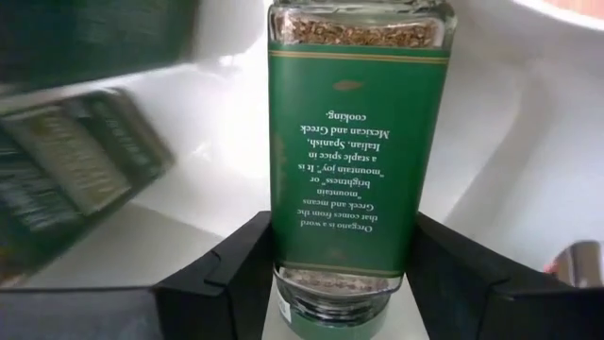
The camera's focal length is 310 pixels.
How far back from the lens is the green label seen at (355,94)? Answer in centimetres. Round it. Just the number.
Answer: 7
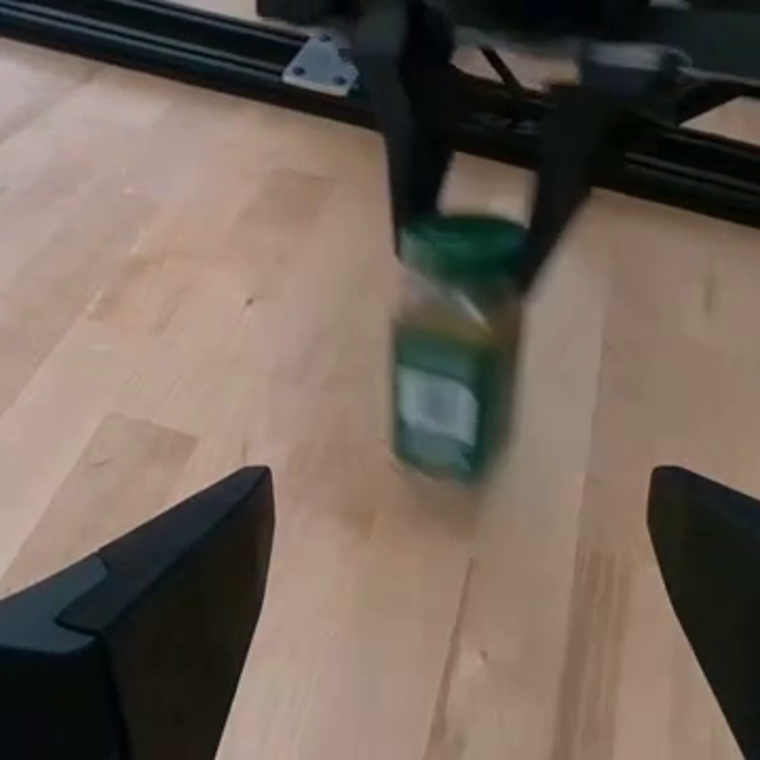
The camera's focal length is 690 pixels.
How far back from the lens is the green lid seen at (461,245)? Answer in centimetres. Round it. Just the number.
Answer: 23
